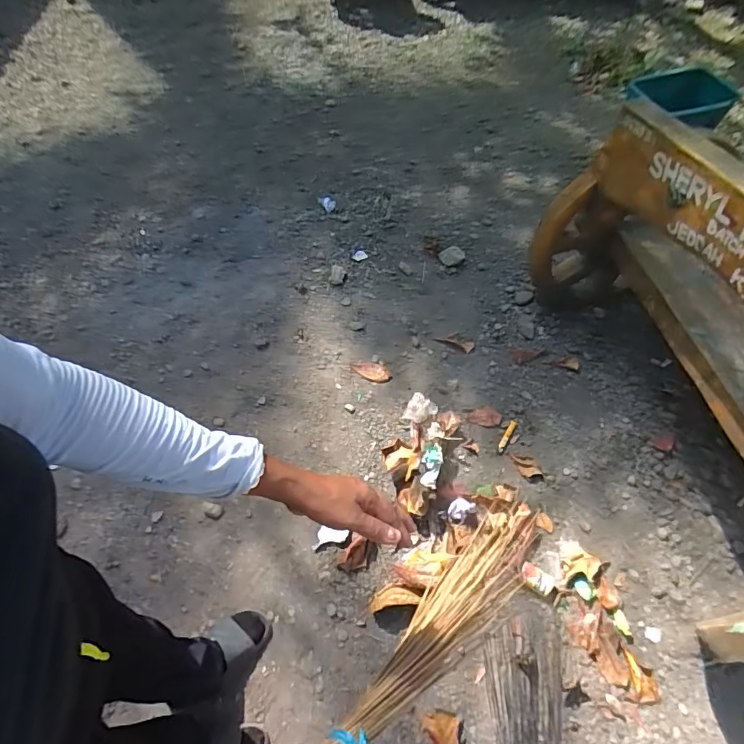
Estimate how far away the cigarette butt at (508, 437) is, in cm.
146.0
